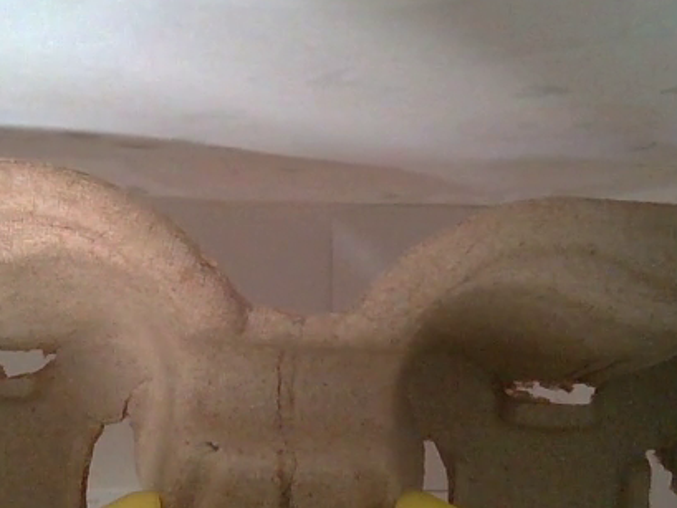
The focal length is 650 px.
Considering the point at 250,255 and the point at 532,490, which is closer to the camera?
the point at 532,490

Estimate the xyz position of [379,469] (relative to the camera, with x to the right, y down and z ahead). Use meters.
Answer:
(0.005, 0.029, 0.086)

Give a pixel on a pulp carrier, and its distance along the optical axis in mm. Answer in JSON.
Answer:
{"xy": [275, 379], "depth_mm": 86}

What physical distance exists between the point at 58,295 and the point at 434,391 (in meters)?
0.064

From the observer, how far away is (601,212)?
0.090 m

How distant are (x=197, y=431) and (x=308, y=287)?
6.30 inches

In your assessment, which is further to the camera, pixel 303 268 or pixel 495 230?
pixel 303 268

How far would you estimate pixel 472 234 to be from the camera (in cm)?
8.9

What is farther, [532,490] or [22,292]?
[532,490]

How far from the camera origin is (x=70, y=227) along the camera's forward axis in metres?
0.083

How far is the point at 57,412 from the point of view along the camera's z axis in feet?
0.377

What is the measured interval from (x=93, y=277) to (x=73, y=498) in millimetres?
50

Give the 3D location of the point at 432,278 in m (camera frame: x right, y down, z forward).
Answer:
(0.012, 0.003, 0.087)

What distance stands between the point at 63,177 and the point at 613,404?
10.1 centimetres

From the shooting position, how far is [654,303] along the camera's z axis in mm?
93

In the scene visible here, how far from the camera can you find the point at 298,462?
0.083 m

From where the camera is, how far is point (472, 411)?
116 mm

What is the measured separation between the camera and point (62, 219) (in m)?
0.083
